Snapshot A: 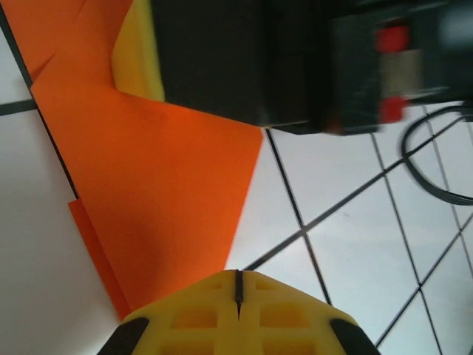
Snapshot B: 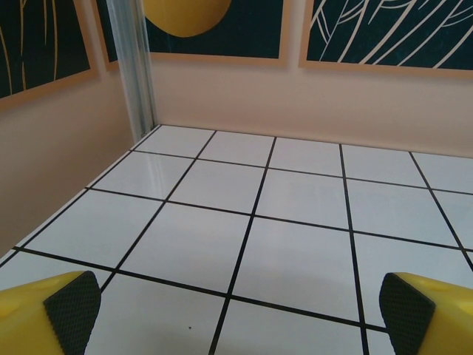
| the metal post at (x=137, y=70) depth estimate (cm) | 47.6 |
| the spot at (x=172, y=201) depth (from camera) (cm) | 33.2 |
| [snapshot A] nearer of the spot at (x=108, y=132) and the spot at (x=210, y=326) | spot at (x=210, y=326) |
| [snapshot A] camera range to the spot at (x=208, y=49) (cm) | 8.6 |
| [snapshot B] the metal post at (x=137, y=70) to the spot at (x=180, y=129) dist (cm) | 11.7 |
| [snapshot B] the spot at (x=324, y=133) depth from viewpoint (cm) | 48.1 |
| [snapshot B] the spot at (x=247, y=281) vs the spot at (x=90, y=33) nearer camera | spot at (x=247, y=281) |
